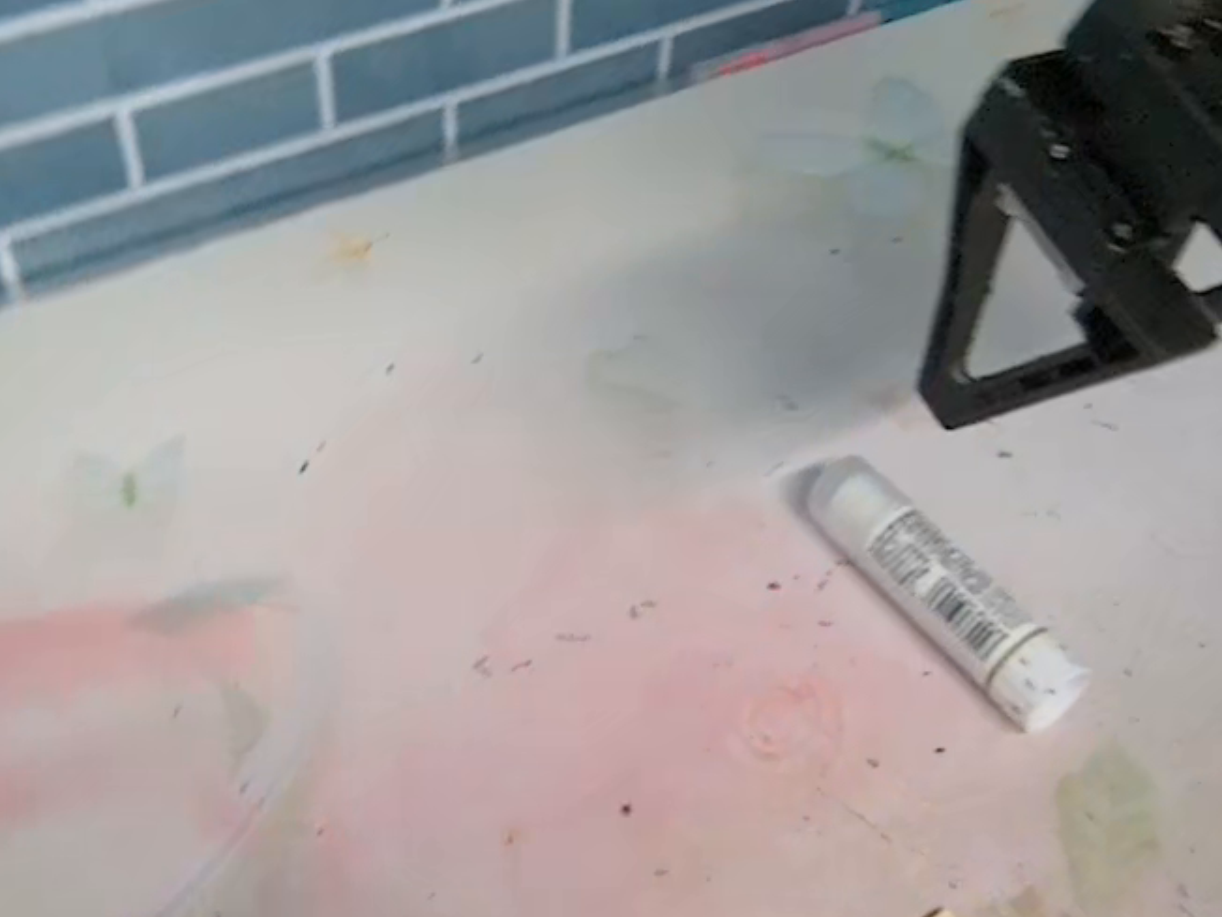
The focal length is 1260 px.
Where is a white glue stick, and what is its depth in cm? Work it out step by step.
Location: (977, 623)
Edge pixels: (817, 467), (1066, 709)
Size in pixels = sqrt((1066 - 817)^2 + (709 - 467)^2) = 347 px
Actual size: about 10.3 cm
Depth = focal length * actual size / size in pixels = 1260 * 10.3 / 347 = 37.4 cm
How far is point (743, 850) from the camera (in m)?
0.36
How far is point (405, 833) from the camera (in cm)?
36.3
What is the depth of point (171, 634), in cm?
41.2
